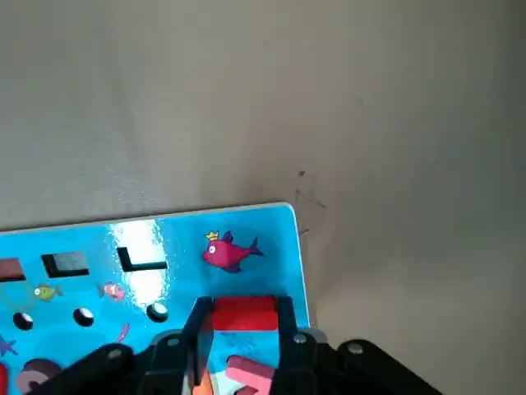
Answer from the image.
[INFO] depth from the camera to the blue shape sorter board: 17.6 cm
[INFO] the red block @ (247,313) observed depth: 14.8 cm
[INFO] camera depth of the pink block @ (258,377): 16.9 cm
